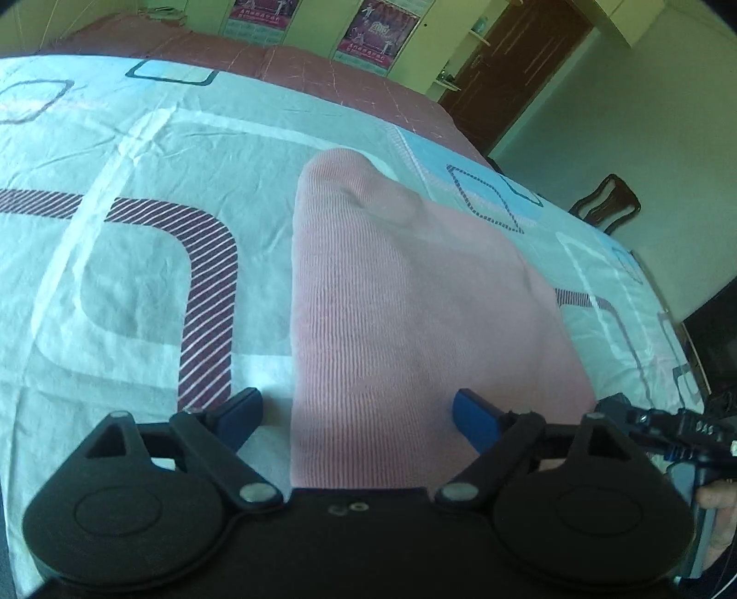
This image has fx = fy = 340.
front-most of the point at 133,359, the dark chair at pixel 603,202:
The point at 133,359.
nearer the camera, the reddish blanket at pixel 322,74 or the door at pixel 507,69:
The reddish blanket.
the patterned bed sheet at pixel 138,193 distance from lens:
6.8 in.
